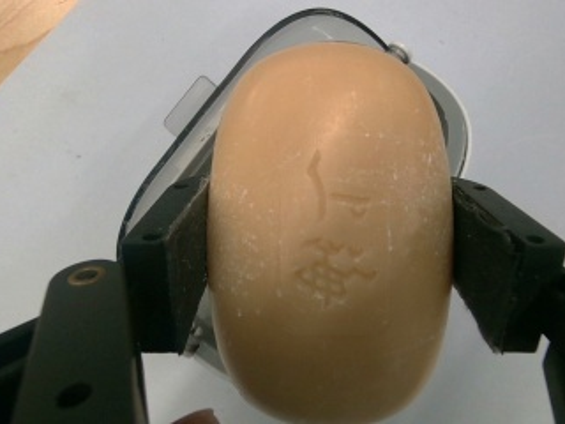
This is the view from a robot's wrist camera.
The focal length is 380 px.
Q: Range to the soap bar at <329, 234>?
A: about 7.8 cm
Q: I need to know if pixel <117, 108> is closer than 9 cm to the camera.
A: nope
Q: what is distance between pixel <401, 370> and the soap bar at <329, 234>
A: about 3.5 cm
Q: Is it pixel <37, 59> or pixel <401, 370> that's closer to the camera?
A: pixel <401, 370>
